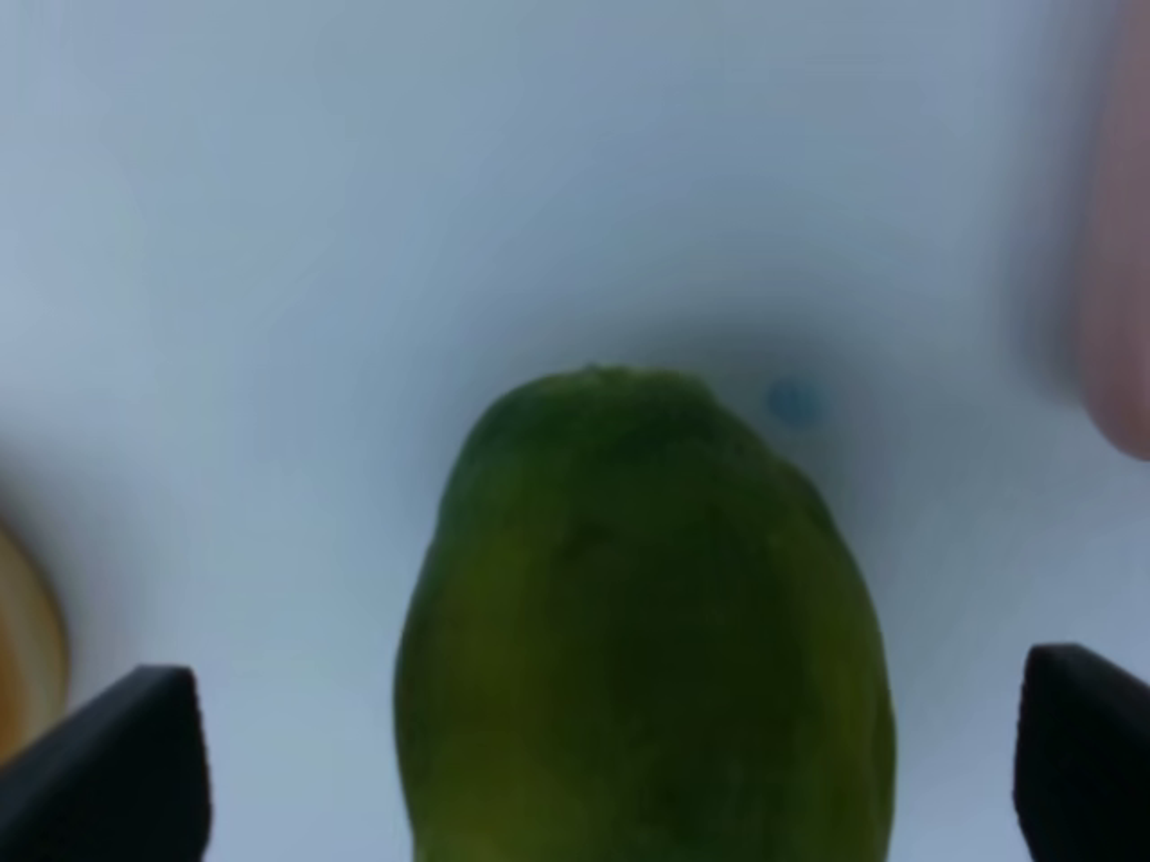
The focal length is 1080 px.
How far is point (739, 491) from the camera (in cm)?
12.5
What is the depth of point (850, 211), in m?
0.156
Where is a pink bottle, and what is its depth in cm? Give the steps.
Pixel: (1123, 270)
Endpoints: (1113, 69), (1113, 442)
Size in the image = 442 - 69 = 373 px
True size ≈ 5.2 cm
Distance from the camera = focal length * true size / size in the image = 1080 * 5.2 / 373 = 15.1 cm
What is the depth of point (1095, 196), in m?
0.153
